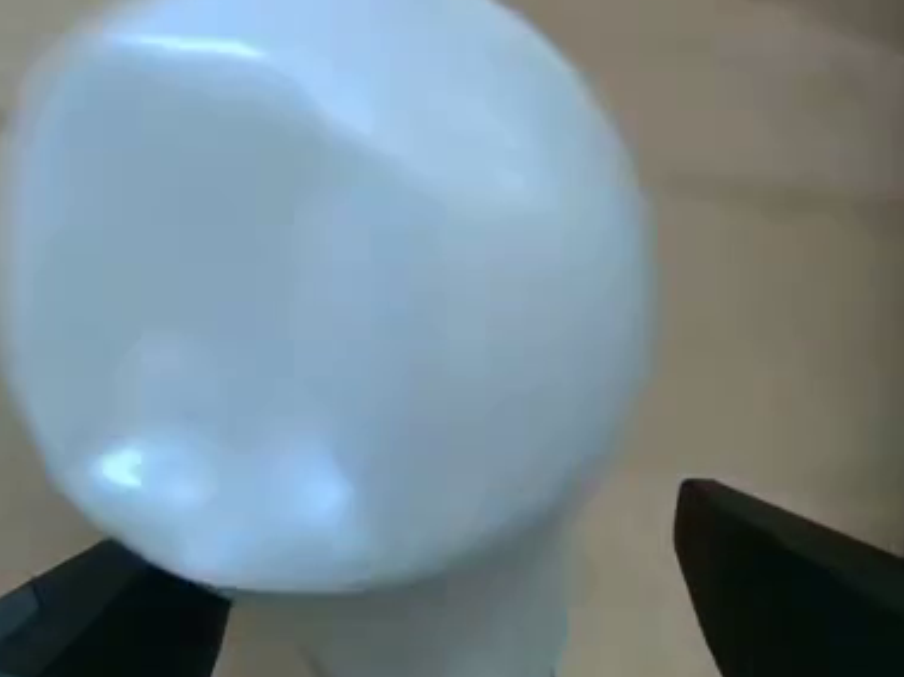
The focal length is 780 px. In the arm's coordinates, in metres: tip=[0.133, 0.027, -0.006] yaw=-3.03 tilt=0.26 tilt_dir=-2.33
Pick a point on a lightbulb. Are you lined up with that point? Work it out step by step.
Lightbulb: pixel (326, 316)
Where the gripper would land: (450, 484)
Offset right in the picture ≈ -0.025 m
Offset up in the picture ≈ 0.032 m
Picture right, in the arm's axes = (cos(yaw), sin(yaw)) = (cos(-3.03), sin(-3.03)) = (-0.994, -0.111)
Picture up, in the arm's axes = (-sin(yaw), cos(yaw)) = (0.111, -0.994)
Move = offset right · picture right + offset up · picture up = -0.025 · (-0.994, -0.111) + 0.032 · (0.111, -0.994) = (0.028, -0.029) m
Target = tip + move = (0.133, 0.027) + (0.028, -0.029) = (0.161, -0.002) m
Distance to move = √(0.028² + (-0.029)²) = 0.040 m
Lined up (within 0.02 m)? 0.040 ≥ 0.02, so no
